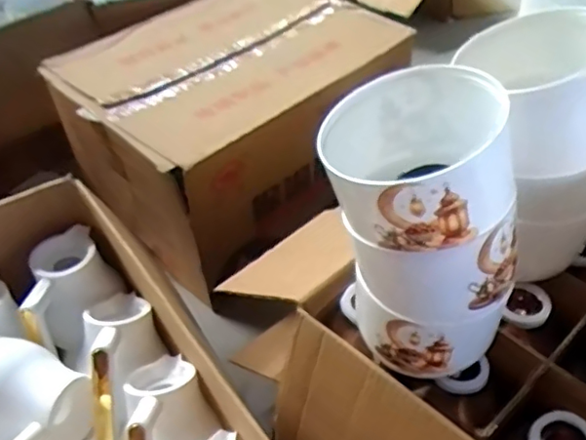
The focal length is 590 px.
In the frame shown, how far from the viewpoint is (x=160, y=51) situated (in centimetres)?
127.2

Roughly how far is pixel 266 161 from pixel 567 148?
0.640m

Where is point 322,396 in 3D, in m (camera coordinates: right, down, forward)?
(0.033, 0.197, 0.649)

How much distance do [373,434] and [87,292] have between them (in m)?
0.516

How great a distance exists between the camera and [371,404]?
597 mm

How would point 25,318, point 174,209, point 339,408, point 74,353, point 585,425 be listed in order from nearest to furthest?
point 585,425 < point 339,408 < point 25,318 < point 74,353 < point 174,209

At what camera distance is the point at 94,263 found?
915 millimetres

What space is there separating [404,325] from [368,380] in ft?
0.355

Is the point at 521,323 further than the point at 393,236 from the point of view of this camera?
Yes

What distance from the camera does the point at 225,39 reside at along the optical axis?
4.426 feet

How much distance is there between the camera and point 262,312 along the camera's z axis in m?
1.205

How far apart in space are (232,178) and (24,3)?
81.1 cm

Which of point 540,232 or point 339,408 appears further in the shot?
point 339,408

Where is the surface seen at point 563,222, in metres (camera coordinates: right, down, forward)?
(0.269, 0.003, 0.578)

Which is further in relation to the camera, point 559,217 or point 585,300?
point 585,300

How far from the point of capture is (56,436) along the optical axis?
0.729 meters

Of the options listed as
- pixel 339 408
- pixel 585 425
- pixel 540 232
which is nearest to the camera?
pixel 585 425

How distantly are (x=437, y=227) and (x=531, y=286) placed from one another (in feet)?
0.881

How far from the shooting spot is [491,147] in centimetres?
41.1

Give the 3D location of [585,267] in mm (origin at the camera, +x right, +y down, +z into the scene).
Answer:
(354, 58, 699)

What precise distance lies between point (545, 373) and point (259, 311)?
71.2cm

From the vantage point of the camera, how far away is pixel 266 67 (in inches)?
45.40

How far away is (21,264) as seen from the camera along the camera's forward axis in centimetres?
94.0
